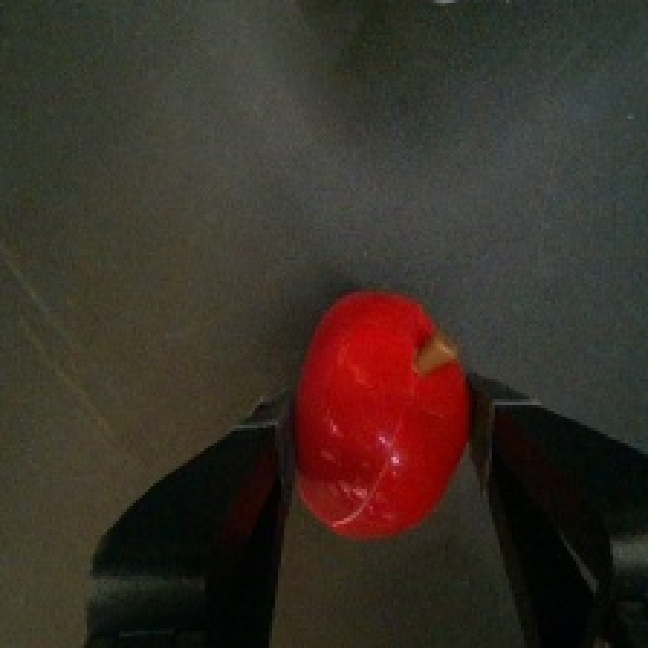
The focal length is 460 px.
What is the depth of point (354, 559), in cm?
20.0
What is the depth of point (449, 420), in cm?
12.5
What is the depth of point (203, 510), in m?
0.081
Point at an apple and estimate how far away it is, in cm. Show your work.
Pixel: (383, 415)
Endpoints: (296, 415), (470, 415)
Apparent size = 470 - 296 = 174 px
Physical size ≈ 4.9 cm
Depth = focal length × physical size / apparent size = 460 × 4.9 / 174 = 13.0 cm
